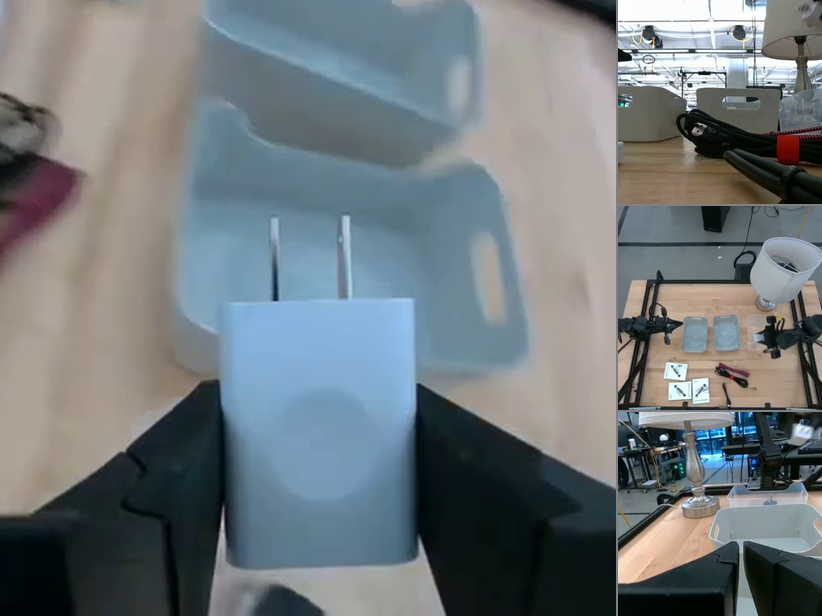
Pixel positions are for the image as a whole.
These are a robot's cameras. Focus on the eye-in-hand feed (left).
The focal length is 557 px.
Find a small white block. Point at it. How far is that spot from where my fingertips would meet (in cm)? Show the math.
Where the fingertips would meet: at (311, 403), depth ≈ 10.9 cm
Small white block: at (319, 427), depth ≈ 8.7 cm
Ahead = object depth - fingertip depth = 8.7 - 10.9 = -2.2 cm
Right of the fingertips ≈ -0.1 cm
Down from the fingertips ≈ 0.0 cm
Total distance = sqrt(ahead^2 + right^2 + down^2) = sqrt((-2.2)^2 + (-0.1)^2 + 0.0^2) = 2.2 cm
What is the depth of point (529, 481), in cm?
6.4
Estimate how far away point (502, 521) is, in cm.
6.5
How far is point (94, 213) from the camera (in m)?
0.333
